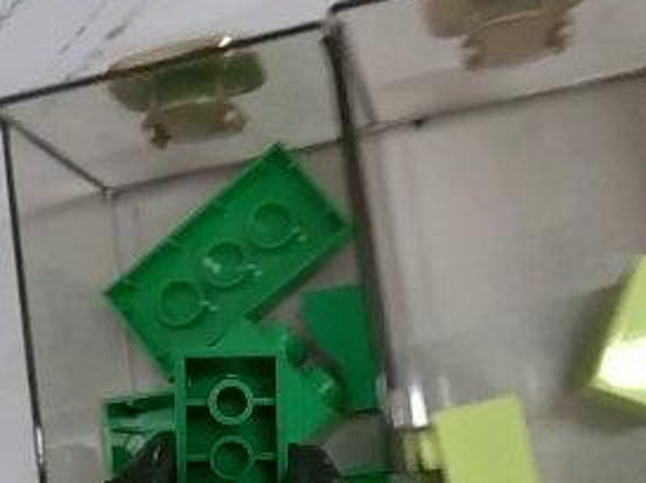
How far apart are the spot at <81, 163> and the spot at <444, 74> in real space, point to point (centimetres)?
I'd say 9.5 centimetres.
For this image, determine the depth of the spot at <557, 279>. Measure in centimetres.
It's roughly 24.2 centimetres from the lens.
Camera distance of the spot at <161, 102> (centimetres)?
It's 22.7 centimetres away.
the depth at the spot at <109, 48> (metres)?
0.282 metres.
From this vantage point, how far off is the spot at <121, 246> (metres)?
About 0.263 metres.
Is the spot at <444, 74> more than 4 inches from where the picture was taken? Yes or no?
yes
